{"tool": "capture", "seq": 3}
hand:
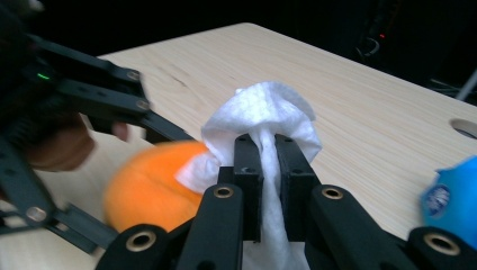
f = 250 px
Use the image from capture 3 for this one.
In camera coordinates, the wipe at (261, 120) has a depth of 9.7 centimeters.
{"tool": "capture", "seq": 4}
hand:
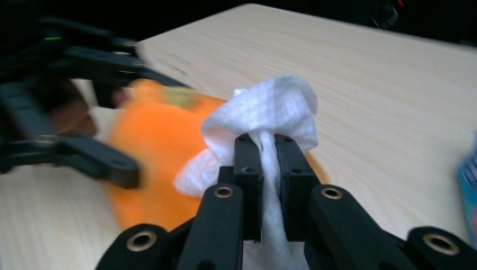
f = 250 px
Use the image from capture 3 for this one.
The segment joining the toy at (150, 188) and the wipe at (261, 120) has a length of 6.8 centimeters.
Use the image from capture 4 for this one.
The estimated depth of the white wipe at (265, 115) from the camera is 9.6 centimeters.
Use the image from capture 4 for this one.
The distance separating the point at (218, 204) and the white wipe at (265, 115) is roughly 4.5 centimeters.
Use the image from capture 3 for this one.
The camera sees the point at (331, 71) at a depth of 47.6 centimeters.
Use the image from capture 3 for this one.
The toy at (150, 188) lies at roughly 12.3 centimeters from the camera.
